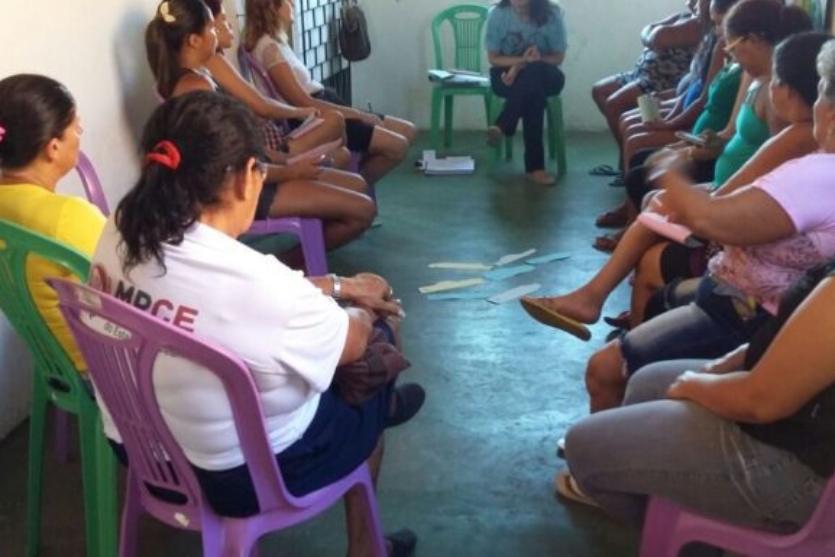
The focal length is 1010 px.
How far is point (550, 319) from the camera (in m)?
2.71
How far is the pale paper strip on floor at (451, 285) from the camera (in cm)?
393.0
